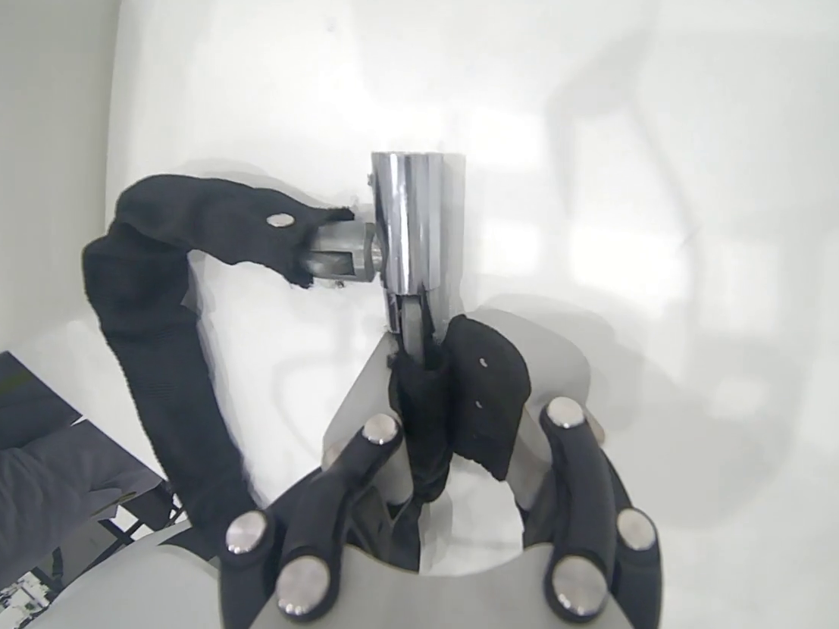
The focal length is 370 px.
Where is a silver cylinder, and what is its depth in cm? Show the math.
Position in the image: (406, 182)
Edges: (404, 295), (407, 153)
Apparent span = sqrt((407 - 404)**2 + (295 - 153)**2) = 142 px
Actual span ~ 3.3 cm
Distance from the camera = focal length * actual span / apparent span = 370 * 3.3 / 142 = 8.6 cm
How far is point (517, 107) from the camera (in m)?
0.083
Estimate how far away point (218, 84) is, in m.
0.103
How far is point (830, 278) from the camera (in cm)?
7.8
